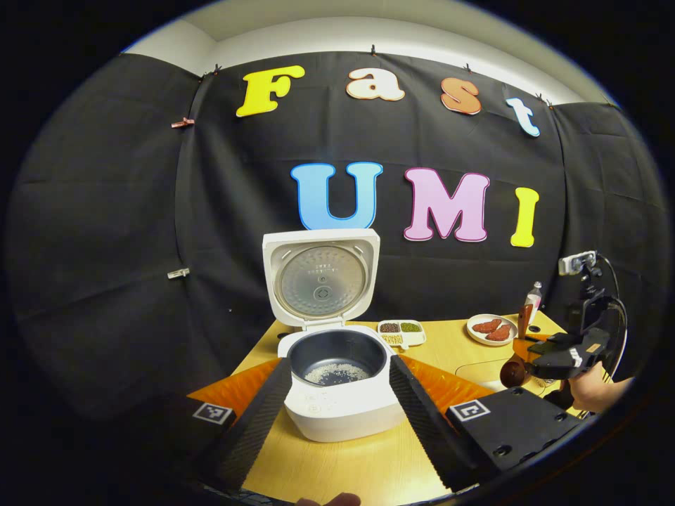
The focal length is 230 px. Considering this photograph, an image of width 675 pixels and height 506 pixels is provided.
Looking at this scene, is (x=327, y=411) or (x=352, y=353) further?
(x=352, y=353)

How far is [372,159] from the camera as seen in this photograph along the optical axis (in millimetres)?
753

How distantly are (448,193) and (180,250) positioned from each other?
110.8 cm

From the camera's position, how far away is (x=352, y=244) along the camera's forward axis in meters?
0.444

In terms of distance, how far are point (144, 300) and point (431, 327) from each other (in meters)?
1.072

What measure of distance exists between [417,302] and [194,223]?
0.997m

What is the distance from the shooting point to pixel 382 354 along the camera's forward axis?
1.385 ft

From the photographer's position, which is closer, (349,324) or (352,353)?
(352,353)

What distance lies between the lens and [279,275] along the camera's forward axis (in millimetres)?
444

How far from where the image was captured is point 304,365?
18.24 inches

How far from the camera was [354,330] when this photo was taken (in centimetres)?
50.1

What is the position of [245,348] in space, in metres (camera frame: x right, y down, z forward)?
(-0.447, 0.527, 0.942)

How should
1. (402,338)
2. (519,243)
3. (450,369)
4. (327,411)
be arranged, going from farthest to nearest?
(519,243)
(402,338)
(450,369)
(327,411)

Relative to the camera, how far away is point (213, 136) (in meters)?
0.735

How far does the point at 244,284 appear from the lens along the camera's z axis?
2.907ft

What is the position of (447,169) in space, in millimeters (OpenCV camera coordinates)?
(420, -363, 732)

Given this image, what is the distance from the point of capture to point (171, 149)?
2.146 feet

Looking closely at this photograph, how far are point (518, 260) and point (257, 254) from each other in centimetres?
113.4

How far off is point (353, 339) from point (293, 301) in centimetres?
17.7

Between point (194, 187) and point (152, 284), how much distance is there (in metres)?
0.485

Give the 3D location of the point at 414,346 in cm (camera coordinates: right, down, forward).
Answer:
(24.7, 33.8, 63.1)

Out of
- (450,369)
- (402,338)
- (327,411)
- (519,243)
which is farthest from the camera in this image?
(519,243)
